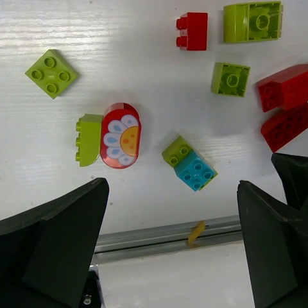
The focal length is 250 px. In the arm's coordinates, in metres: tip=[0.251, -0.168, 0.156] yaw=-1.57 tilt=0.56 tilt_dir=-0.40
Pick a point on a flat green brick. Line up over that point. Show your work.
Flat green brick: at (52, 72)
Spot straight below the gripper: (143, 124)
Error right in the image ≈ -0.082 m
Error up in the image ≈ 0.058 m
Image right, in the arm's axes = (cos(yaw), sin(yaw)) = (cos(-1.57), sin(-1.57)) = (0.001, -1.000)
Image up, in the arm's axes = (-sin(yaw), cos(yaw)) = (1.000, 0.001)
Move = error right * image right + error up * image up = -0.082 * (0.001, -1.000) + 0.058 * (1.000, 0.001) = (0.058, 0.082) m
Goal = tip + move = (0.251, -0.168) + (0.058, 0.082) = (0.309, -0.086) m
Length of the move = sqrt(0.058^2 + 0.082^2) = 0.100 m
Lined up already (within 0.02 m)? 0.100 >= 0.02, so no
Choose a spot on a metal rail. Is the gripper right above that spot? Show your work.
Metal rail: at (167, 234)
Spot straight below the gripper: (143, 124)
Error right in the image ≈ 0.026 m
Error up in the image ≈ -0.160 m
Image right, in the arm's axes = (cos(yaw), sin(yaw)) = (cos(-1.57), sin(-1.57)) = (0.001, -1.000)
Image up, in the arm's axes = (-sin(yaw), cos(yaw)) = (1.000, 0.001)
Move = error right * image right + error up * image up = 0.026 * (0.001, -1.000) + (-0.160) * (1.000, 0.001) = (-0.160, -0.026) m
Goal = tip + move = (0.251, -0.168) + (-0.160, -0.026) = (0.091, -0.194) m
Length of the move = sqrt((-0.160)^2 + (-0.026)^2) = 0.162 m
Lined up (within 0.02 m)? 0.162 >= 0.02, so no
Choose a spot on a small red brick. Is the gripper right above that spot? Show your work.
Small red brick: at (192, 31)
Spot straight below the gripper: (143, 124)
Error right in the image ≈ 0.045 m
Error up in the image ≈ 0.093 m
Image right, in the arm's axes = (cos(yaw), sin(yaw)) = (cos(-1.57), sin(-1.57)) = (0.001, -1.000)
Image up, in the arm's axes = (-sin(yaw), cos(yaw)) = (1.000, 0.001)
Move = error right * image right + error up * image up = 0.045 * (0.001, -1.000) + 0.093 * (1.000, 0.001) = (0.093, -0.045) m
Goal = tip + move = (0.251, -0.168) + (0.093, -0.045) = (0.344, -0.213) m
Length of the move = sqrt(0.093^2 + (-0.045)^2) = 0.103 m
Lined up (within 0.02 m)? 0.103 >= 0.02, so no
